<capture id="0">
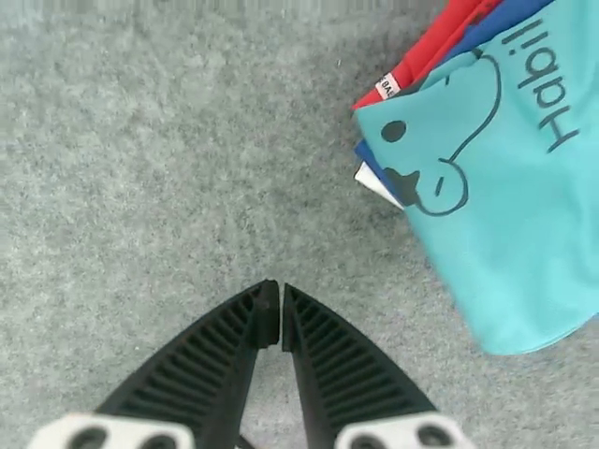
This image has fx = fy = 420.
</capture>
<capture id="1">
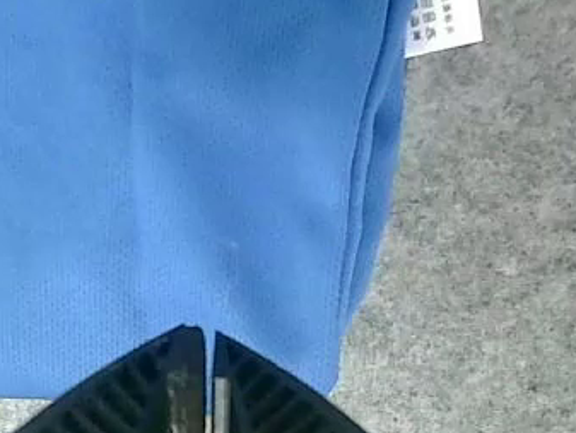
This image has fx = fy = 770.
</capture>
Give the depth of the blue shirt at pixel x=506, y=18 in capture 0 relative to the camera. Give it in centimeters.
18.2 cm

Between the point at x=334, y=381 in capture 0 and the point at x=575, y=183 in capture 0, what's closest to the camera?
The point at x=334, y=381 in capture 0

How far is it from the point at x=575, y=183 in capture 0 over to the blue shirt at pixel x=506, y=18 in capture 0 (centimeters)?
8.0 cm

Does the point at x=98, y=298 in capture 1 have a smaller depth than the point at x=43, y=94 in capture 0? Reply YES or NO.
YES

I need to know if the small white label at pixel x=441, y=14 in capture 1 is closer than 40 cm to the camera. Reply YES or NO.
YES

